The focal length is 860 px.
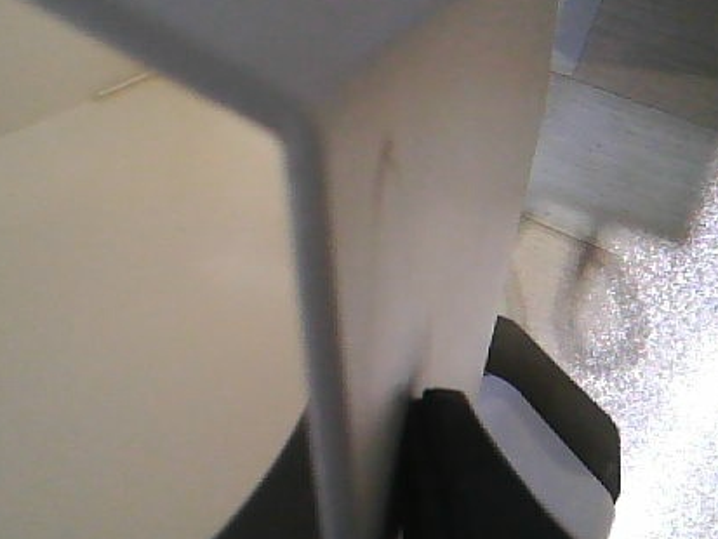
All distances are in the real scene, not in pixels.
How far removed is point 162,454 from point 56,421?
36 millimetres

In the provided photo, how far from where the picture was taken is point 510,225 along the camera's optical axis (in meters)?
0.24

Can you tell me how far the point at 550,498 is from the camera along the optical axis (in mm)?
586

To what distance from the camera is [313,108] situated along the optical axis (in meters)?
0.07

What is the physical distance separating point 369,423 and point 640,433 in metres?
0.65

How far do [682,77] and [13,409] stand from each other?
562 mm

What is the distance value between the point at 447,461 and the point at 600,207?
650 mm

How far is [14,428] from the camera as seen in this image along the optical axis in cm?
27.7

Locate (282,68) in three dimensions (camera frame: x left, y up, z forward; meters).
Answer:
(0.006, 0.017, 0.071)

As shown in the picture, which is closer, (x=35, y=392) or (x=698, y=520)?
(x=35, y=392)

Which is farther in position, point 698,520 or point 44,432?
point 698,520

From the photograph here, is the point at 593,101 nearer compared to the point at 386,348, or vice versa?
the point at 386,348

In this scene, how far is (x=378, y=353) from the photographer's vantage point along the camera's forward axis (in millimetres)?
95

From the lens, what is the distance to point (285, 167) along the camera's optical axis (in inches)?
2.72

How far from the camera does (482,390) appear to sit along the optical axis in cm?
62.9

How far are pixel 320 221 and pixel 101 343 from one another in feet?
0.88

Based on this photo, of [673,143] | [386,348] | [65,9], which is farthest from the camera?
[673,143]

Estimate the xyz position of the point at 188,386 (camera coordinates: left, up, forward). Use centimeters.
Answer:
(6.3, -4.3, 32.1)

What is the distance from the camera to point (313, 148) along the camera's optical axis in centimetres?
6.8

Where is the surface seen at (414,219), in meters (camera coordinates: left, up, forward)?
(-0.007, 0.006, 0.105)

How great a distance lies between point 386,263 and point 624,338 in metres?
0.65

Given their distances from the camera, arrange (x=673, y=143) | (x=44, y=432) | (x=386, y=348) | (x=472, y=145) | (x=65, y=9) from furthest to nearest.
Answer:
(x=673, y=143), (x=44, y=432), (x=472, y=145), (x=386, y=348), (x=65, y=9)

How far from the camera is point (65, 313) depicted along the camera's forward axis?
0.33m
